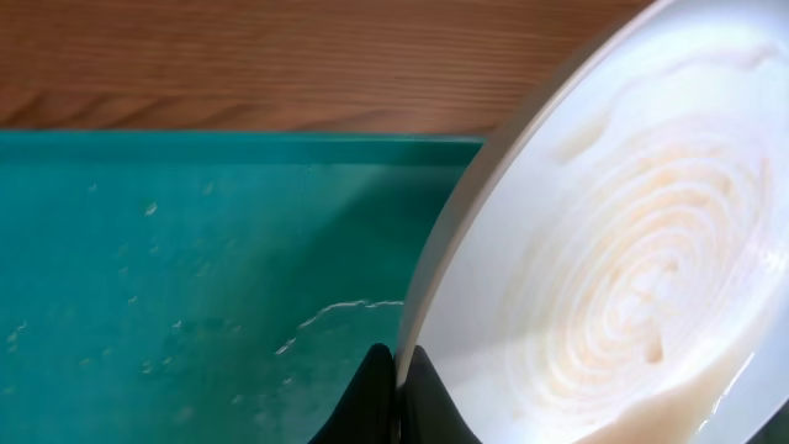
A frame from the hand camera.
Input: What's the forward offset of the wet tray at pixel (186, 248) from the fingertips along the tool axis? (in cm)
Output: 13.1
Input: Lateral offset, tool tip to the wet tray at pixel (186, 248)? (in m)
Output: 0.122 left
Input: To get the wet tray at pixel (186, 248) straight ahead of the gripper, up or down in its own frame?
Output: down
